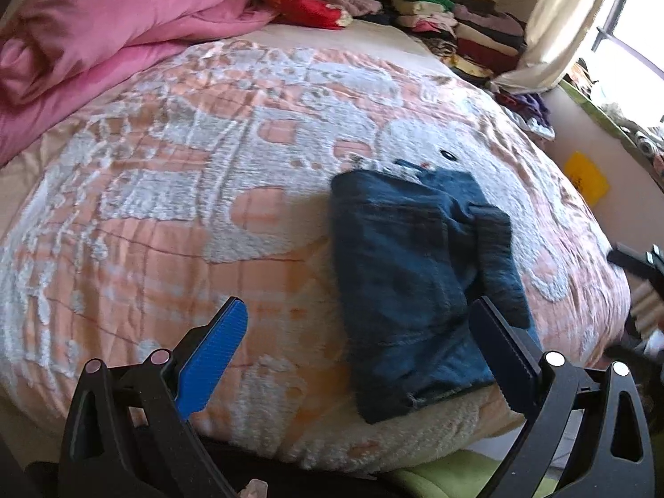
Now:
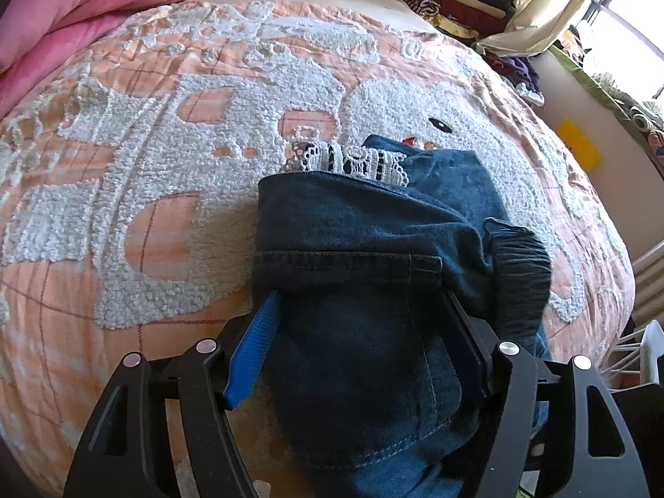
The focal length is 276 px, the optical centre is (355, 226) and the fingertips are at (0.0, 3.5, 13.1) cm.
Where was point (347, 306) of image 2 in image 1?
[390, 240]
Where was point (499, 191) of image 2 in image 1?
[490, 201]
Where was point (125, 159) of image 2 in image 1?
[221, 160]
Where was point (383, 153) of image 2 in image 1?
[406, 168]
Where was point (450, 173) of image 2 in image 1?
[450, 185]
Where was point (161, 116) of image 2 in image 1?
[245, 134]
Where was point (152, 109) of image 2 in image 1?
[236, 129]
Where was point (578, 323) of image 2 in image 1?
[561, 304]
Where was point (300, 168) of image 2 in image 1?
[359, 168]
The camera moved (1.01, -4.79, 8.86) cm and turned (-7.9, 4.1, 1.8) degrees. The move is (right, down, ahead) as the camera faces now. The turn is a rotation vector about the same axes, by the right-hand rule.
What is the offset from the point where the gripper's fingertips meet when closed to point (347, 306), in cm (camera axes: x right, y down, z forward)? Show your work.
Match in image 1: (390, 240)
Lens distortion: small
Without the rotation = (390, 240) rotated by (7.9, -4.1, -1.8) degrees = (370, 201)
Shift in y = 201 - 306 = -105 px
Pixels from centre = 201 - 226 = -25 px
Depth = (focal length * move down - pixels from centre * move ahead) / shift = (276 * (-4.79) - (-25) * 8.86) / (-105) = (-1322.04 - (-221.5)) / (-105) = -1100.54 / (-105) = 10.5 cm
Right of the camera = (x - centre x) * depth / focal length = (347 - 355) * 10.5 / 276 = -0.3 cm
Down from the camera = (y - centre y) * depth / focal length = (306 - 226) * 10.5 / 276 = 3.0 cm
From the fingertips = (right, down, depth) - fingertips = (-0.3, 3.0, 10.5) - (0.0, 3.5, 13.1) = (-0.3, -0.5, -2.6) cm
Between the fingers? maybe
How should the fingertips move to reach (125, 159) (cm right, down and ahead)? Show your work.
Match in image 1: (221, 160)
Lens distortion: too large to triangulate
Estimated depth ≈ 14.4 cm
Right of the camera ≈ -16.8 cm
Down from the camera ≈ -4.9 cm
From the fingertips = (right, down, depth) - fingertips = (-16.8, -4.9, 14.4) - (0.0, 3.5, 13.1) = (-16.8, -8.4, 1.3) cm
Between the fingers? no
